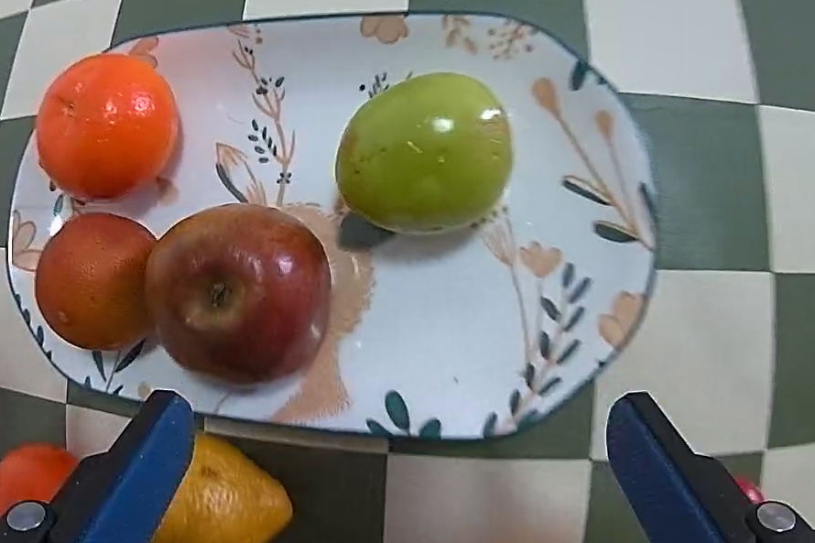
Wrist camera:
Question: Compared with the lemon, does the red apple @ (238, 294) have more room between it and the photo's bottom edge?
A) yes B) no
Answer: A

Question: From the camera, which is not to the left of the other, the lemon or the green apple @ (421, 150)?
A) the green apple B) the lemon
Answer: A

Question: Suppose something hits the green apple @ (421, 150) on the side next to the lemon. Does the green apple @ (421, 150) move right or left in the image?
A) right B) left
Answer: A

